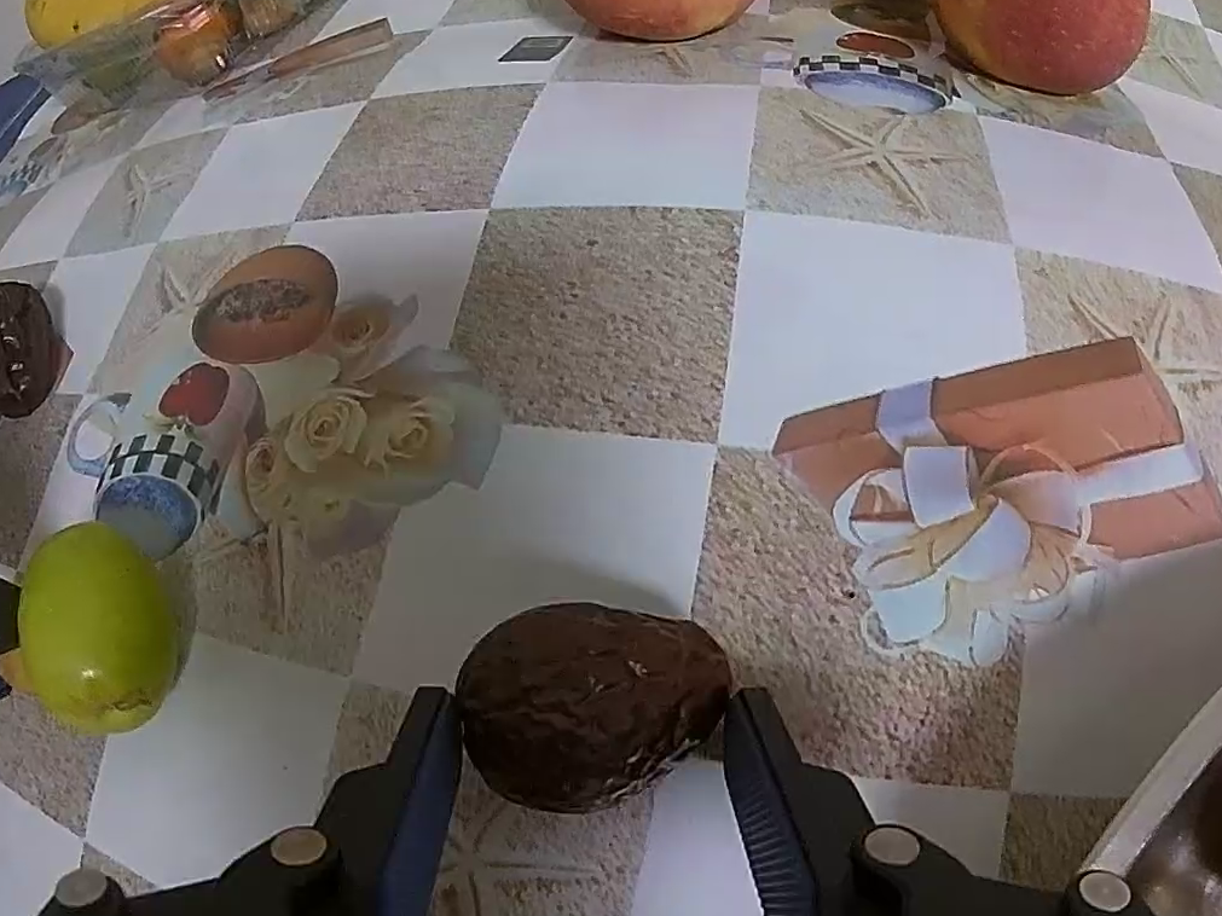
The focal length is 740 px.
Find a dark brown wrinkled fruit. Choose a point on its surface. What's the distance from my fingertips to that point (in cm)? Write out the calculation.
Where the fingertips would meet: pixel (591, 722), depth ≈ 12.9 cm
Dark brown wrinkled fruit: pixel (578, 699), depth ≈ 11.1 cm
Ahead = object depth - fingertip depth = 11.1 - 12.9 = -1.8 cm
Right of the fingertips ≈ -0.2 cm
Down from the fingertips ≈ -0.9 cm
Distance = sqrt(ahead^2 + right^2 + down^2) = sqrt((-1.8)^2 + (-0.2)^2 + (-0.9)^2) = 2.0 cm
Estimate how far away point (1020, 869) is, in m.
0.109
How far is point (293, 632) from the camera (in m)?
0.156
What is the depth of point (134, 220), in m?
0.235
